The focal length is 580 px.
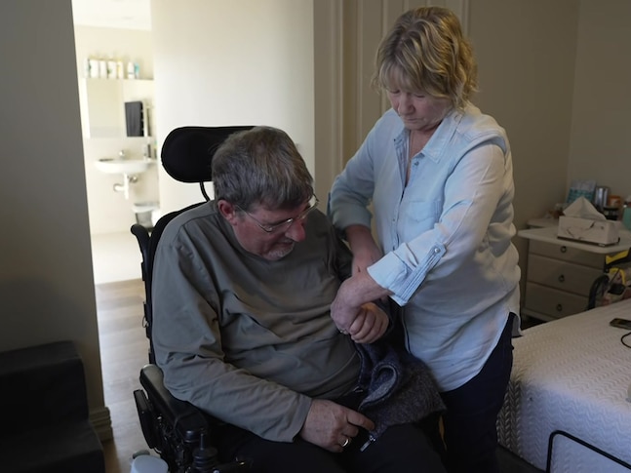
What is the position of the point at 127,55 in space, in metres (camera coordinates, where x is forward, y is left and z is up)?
(6.02, 1.93, 1.87)

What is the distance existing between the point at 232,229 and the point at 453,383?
0.59 meters

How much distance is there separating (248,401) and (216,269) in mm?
269

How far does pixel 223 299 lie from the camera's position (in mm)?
1191

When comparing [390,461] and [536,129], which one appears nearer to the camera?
[390,461]

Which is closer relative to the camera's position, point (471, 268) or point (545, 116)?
point (471, 268)

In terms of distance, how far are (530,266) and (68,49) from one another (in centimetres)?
243

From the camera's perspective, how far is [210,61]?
3296mm

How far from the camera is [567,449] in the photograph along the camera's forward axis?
1.46 metres

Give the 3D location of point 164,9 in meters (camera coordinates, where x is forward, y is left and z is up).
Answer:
(3.94, 1.02, 1.53)

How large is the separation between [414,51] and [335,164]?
4.80ft

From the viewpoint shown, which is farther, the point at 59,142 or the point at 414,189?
the point at 59,142

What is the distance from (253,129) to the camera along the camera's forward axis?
1229mm

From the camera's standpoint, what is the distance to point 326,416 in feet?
3.69

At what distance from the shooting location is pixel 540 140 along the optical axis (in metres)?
3.27

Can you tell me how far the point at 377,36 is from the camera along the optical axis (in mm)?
2538

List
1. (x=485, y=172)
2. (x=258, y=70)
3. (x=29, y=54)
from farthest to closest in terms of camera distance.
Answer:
(x=258, y=70) > (x=29, y=54) > (x=485, y=172)

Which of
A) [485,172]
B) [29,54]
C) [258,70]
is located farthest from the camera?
[258,70]

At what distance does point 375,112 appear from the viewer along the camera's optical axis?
8.58 ft

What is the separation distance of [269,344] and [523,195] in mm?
2475

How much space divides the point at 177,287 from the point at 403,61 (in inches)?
24.3

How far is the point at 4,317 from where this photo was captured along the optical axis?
198cm

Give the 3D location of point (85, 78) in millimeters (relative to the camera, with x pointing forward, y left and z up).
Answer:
(5747, 2250, 1547)
